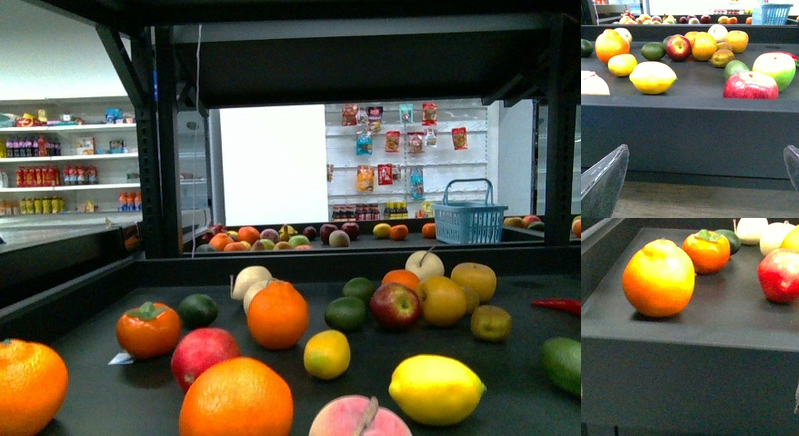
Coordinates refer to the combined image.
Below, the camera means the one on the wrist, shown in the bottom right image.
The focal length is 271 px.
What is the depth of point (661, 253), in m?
0.296
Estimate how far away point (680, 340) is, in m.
0.177
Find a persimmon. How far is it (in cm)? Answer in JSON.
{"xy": [707, 250], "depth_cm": 45.3}
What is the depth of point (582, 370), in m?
0.190
